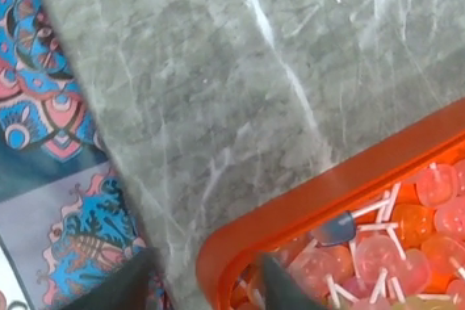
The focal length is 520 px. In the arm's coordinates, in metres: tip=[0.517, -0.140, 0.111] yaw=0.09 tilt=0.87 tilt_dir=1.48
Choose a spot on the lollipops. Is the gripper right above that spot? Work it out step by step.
Lollipops: pixel (414, 273)
Spot straight below the gripper: (171, 235)
Offset right in the picture ≈ 0.121 m
Offset up in the picture ≈ -0.019 m
Picture right, in the arm's axes = (cos(yaw), sin(yaw)) = (cos(0.09), sin(0.09)) = (0.996, 0.090)
Picture up, in the arm's axes = (-sin(yaw), cos(yaw)) = (-0.090, 0.996)
Move = offset right × picture right + offset up × picture up = 0.121 × (0.996, 0.090) + (-0.019) × (-0.090, 0.996) = (0.122, -0.008) m
Goal = tip + move = (0.517, -0.140) + (0.122, -0.008) = (0.639, -0.148) m
Length of the move = √(0.122² + (-0.008)²) = 0.122 m
Lined up (within 0.02 m)? 0.122 ≥ 0.02, so no
